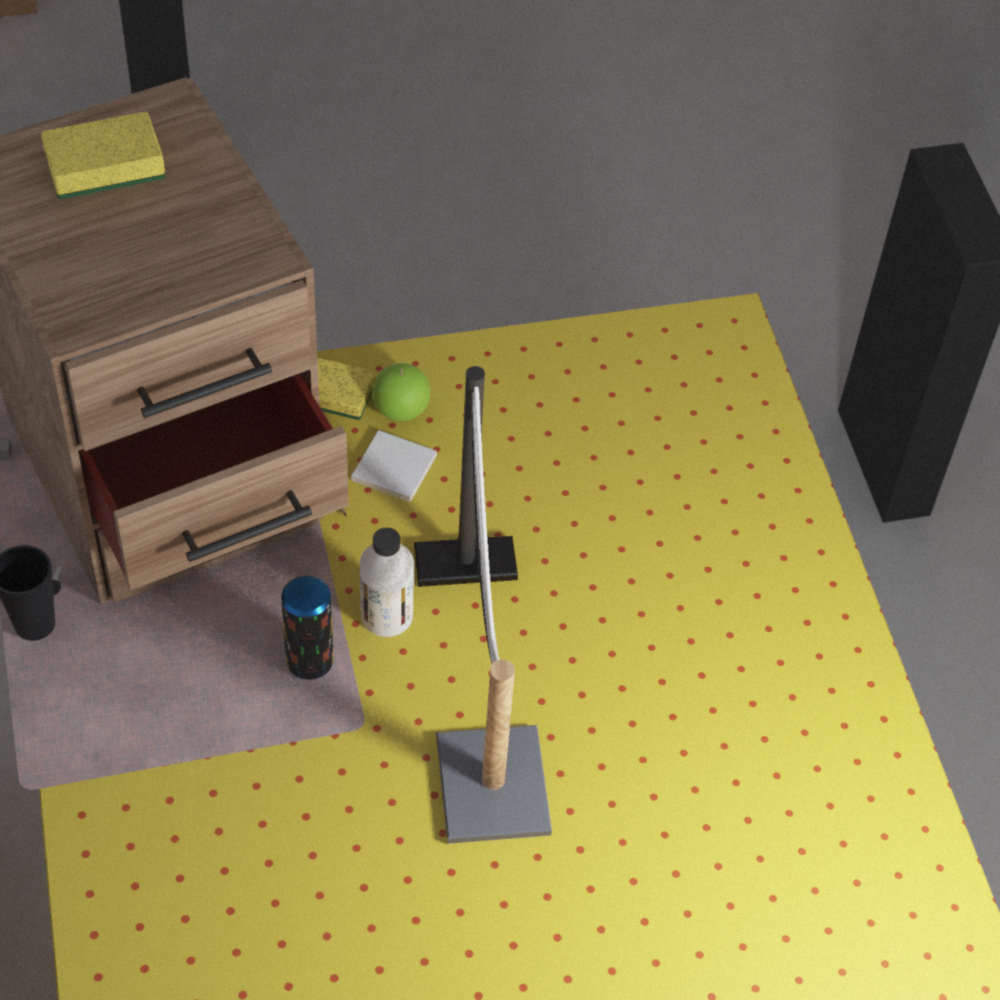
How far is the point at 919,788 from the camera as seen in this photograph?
218.6cm

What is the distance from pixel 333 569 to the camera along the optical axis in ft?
7.63

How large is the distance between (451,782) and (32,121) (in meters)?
2.38

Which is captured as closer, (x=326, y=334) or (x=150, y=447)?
(x=150, y=447)

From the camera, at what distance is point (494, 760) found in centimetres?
209.6

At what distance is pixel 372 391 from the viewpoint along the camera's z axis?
243.9 cm

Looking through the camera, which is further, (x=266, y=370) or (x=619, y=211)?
(x=619, y=211)

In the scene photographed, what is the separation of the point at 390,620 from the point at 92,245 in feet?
1.74

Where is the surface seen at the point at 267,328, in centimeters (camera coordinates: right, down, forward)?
(-23.6, -17.4, 204.6)

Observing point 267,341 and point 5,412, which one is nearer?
point 267,341

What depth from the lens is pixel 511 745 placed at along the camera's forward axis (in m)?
2.18

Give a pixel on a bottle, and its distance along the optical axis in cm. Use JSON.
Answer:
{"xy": [386, 584], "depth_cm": 219.1}

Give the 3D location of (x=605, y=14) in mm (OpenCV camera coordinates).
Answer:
(228, -1048, 4351)

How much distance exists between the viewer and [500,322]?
149.78 inches

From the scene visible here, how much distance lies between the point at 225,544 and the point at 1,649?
54.09 inches

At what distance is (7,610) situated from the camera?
2.20m

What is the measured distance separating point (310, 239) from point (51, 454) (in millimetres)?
1776

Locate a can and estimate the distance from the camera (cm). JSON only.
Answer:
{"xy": [307, 627], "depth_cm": 214.5}

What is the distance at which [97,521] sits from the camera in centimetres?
217.0
